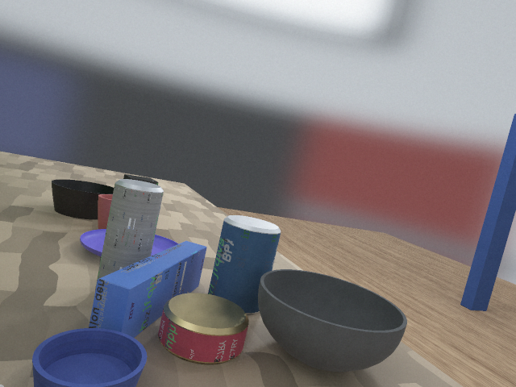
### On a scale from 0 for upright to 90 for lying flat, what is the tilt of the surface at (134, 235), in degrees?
0°

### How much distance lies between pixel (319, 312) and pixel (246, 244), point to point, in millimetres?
123 mm

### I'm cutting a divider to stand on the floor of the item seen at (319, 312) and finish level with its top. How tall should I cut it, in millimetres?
64 mm

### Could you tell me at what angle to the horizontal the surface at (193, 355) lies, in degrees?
89°

